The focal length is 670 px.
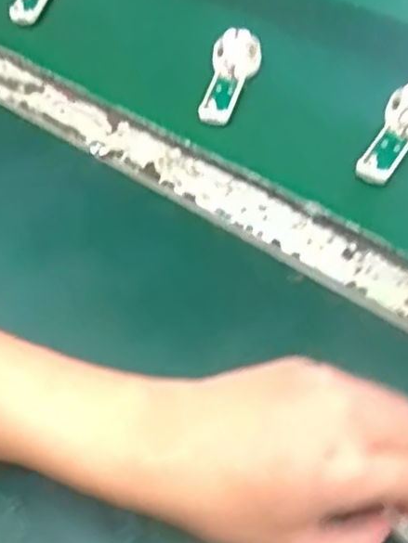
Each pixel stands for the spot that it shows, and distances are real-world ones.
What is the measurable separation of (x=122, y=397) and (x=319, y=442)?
96 mm

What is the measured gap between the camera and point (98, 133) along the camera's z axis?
1.733 ft

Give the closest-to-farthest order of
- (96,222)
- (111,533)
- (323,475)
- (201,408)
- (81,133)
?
(323,475) → (201,408) → (111,533) → (96,222) → (81,133)

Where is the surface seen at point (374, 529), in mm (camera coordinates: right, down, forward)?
(79, 120, 303)

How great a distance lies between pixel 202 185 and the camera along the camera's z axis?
497mm

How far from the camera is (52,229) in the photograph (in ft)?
1.56

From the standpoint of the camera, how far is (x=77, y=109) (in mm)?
549

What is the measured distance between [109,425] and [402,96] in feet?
1.17

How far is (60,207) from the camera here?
483 mm

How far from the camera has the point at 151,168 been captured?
1.661 ft

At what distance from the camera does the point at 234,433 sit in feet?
0.92

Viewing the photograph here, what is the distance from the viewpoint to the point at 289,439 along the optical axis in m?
0.27

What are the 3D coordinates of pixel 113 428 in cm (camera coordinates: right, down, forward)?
(-4.1, 7.1, 29.7)

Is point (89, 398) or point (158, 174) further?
point (158, 174)

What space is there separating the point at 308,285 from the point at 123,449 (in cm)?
19.2

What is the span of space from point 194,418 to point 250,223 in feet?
0.68

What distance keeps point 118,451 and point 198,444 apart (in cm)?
3.6

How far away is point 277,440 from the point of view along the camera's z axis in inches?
10.68

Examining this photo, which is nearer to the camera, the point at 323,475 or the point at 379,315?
the point at 323,475

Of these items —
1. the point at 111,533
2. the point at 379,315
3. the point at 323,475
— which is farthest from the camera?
the point at 379,315

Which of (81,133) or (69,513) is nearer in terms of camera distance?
(69,513)

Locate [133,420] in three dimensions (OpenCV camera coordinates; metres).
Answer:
(-0.032, 0.067, 0.298)

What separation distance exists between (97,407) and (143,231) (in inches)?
7.07
